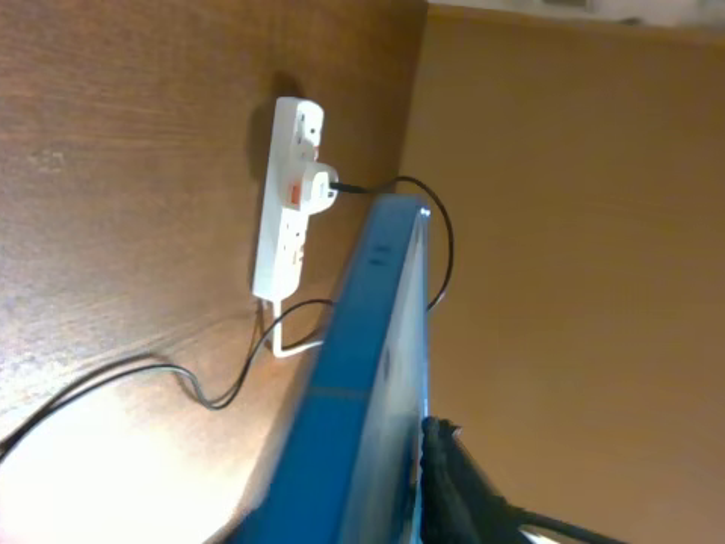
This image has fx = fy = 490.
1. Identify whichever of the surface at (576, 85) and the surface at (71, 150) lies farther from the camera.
the surface at (576, 85)
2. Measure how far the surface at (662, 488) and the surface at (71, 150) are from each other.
89 cm
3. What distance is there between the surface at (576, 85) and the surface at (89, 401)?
73 cm
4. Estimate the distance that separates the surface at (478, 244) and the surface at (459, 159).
14 cm
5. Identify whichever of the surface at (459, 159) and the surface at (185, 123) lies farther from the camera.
the surface at (459, 159)
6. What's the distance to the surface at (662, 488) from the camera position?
74 cm
